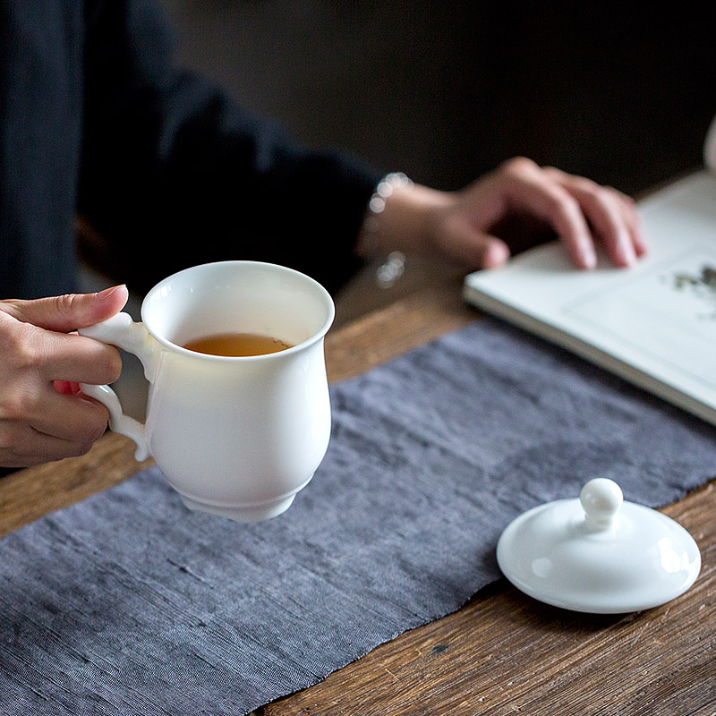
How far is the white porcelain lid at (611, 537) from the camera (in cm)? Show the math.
Endpoints: (496, 549), (699, 549)
Physical size ≈ 9.6 cm
Size in the image = 699 - 496 = 203 px
Focal length ≈ 2190 px
Distance = focal length × physical size / size in the image = 2190 × 9.6 / 203 = 103.6 cm
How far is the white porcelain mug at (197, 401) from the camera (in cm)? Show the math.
Endpoints: (236, 260), (236, 521)
Physical size ≈ 11.9 cm
Size in the image = 521 - 260 = 261 px
Distance = focal length × physical size / size in the image = 2190 × 11.9 / 261 = 99.9 cm
